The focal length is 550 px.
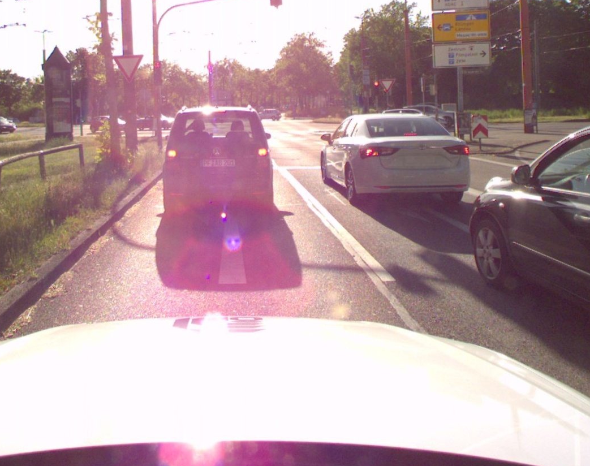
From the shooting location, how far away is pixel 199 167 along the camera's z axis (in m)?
7.98

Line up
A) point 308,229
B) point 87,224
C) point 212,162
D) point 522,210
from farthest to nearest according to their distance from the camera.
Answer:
point 212,162 > point 308,229 > point 87,224 > point 522,210

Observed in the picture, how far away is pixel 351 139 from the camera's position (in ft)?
30.4

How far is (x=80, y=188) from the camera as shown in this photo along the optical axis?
858 cm

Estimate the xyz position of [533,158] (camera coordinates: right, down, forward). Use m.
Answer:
(1.82, -0.60, 4.61)

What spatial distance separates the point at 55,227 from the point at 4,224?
811 millimetres

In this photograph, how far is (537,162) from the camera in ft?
14.6

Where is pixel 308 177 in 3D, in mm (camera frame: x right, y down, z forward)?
(224, -1218, 12607)

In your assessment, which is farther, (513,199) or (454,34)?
(454,34)

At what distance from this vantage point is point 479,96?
235ft

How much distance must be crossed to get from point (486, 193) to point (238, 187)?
383cm

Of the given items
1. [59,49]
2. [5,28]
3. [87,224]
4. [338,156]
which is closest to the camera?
[87,224]

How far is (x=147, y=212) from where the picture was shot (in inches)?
330

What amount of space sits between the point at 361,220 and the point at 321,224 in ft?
2.14

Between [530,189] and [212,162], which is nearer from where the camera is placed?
[530,189]

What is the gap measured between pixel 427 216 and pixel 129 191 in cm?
498

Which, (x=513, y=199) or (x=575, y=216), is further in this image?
(x=513, y=199)

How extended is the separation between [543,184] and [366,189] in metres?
4.36

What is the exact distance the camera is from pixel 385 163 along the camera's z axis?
8.54 meters

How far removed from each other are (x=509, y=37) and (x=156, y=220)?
65.6 meters

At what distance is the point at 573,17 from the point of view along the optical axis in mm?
60998

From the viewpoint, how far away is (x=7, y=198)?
711 cm

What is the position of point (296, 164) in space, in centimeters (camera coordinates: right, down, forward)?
(-2, -192, 1581)
